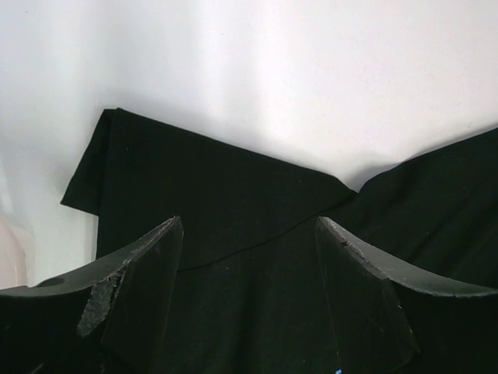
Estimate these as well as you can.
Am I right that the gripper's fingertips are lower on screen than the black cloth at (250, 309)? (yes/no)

no

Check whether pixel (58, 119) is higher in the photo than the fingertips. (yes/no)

yes

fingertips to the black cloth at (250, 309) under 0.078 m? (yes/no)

no

